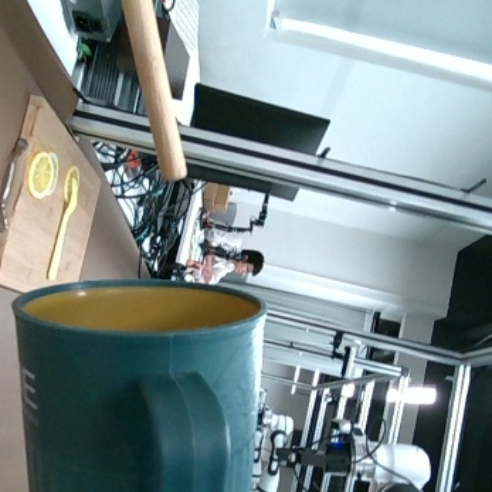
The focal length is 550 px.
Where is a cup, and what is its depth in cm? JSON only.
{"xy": [142, 369], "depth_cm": 13.5}
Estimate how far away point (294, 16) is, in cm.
301.6
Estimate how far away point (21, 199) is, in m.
0.680
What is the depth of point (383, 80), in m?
3.329
